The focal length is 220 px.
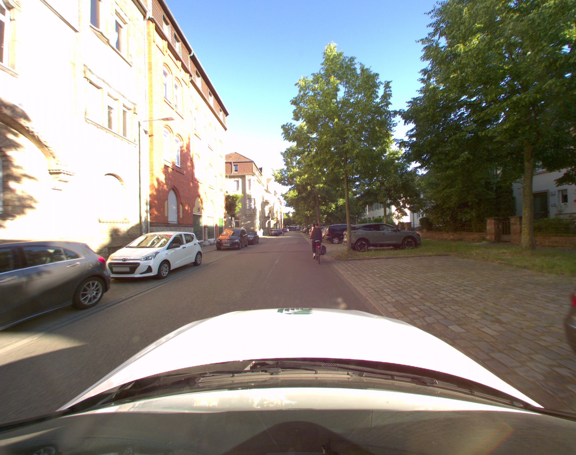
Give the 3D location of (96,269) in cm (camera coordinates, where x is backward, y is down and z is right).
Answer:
(-461, 92, -419)

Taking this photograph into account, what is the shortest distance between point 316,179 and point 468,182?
6951 mm

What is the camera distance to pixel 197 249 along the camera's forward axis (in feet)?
30.2

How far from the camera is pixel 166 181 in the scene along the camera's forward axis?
13087 mm

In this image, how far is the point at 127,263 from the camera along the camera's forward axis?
6434 mm

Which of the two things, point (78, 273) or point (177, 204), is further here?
point (177, 204)

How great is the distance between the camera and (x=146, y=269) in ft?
21.2

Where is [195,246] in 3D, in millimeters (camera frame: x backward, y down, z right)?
(-9154, 843, -4104)

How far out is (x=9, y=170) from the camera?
20.1 ft

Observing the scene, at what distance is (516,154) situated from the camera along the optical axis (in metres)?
8.82

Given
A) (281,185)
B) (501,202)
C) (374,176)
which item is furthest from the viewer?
(281,185)

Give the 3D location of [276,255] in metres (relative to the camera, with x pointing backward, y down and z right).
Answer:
(-11.75, 1.58, -0.87)

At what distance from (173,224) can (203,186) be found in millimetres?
6110

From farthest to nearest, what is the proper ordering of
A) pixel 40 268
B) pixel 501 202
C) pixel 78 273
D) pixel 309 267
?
1. pixel 501 202
2. pixel 309 267
3. pixel 78 273
4. pixel 40 268

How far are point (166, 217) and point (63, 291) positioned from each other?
9946 millimetres

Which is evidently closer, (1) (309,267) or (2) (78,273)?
(2) (78,273)

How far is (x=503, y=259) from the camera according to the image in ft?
23.9

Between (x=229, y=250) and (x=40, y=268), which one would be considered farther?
(x=229, y=250)

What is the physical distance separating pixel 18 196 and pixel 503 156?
17.2 m

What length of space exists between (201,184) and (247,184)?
2327 cm

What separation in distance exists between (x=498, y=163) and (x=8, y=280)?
16560mm

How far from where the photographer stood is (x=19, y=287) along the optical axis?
10.7ft

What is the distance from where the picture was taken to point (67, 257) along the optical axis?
13.6 feet
